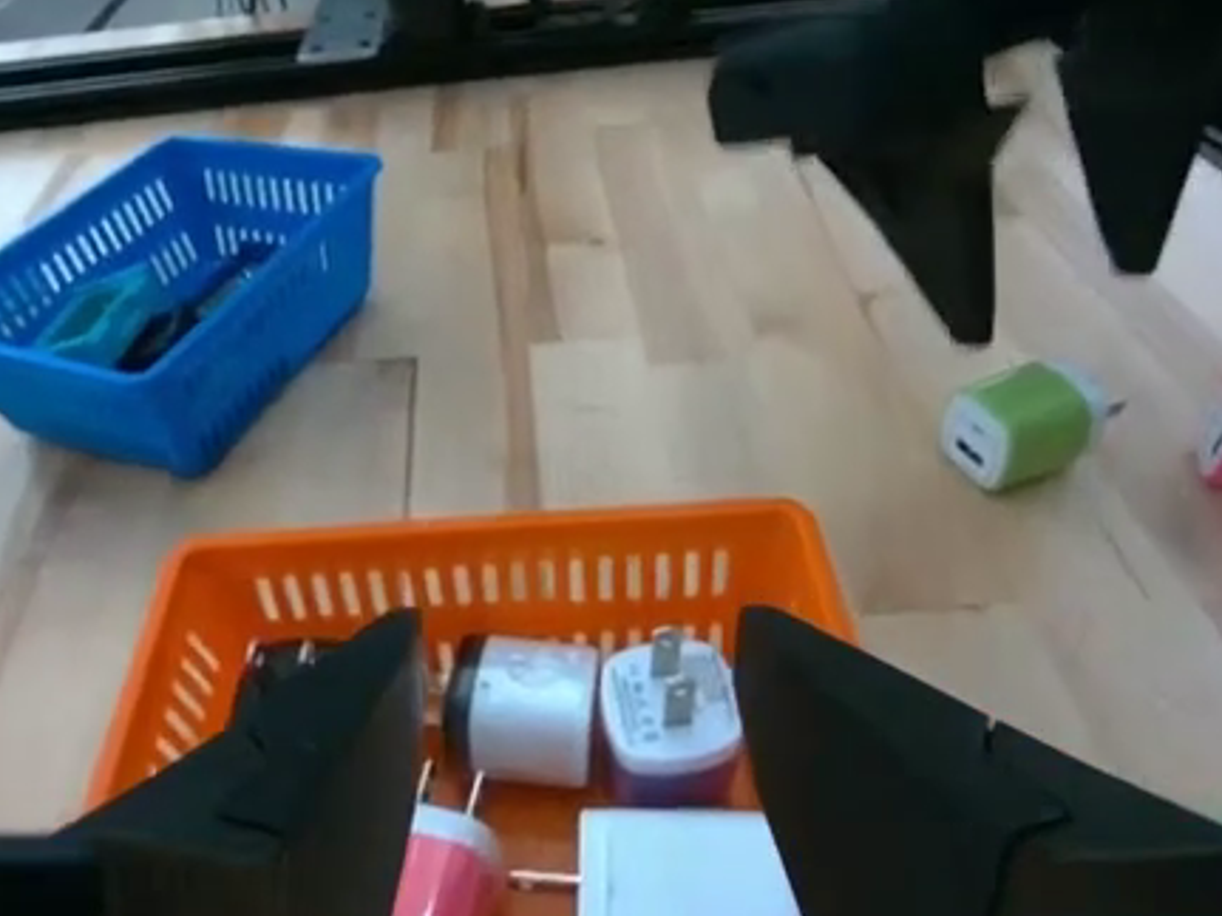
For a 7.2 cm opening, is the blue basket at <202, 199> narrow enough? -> nope
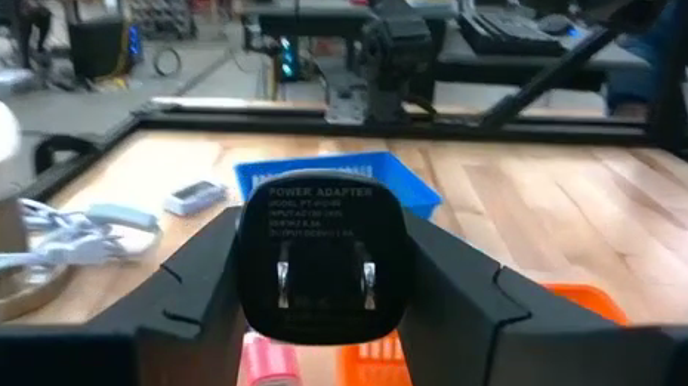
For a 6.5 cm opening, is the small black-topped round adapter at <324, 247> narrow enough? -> yep
